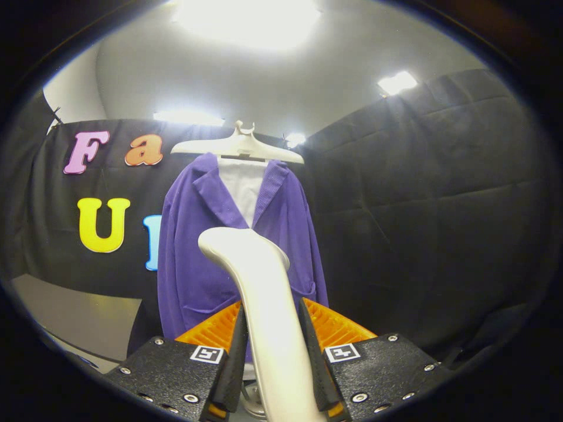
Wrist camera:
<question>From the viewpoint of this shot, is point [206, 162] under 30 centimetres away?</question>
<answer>no</answer>
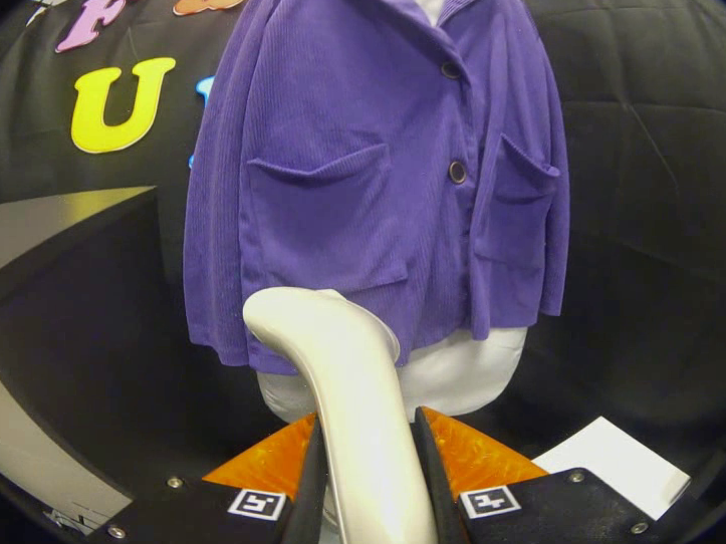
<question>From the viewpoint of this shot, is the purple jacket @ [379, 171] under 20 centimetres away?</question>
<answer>no</answer>
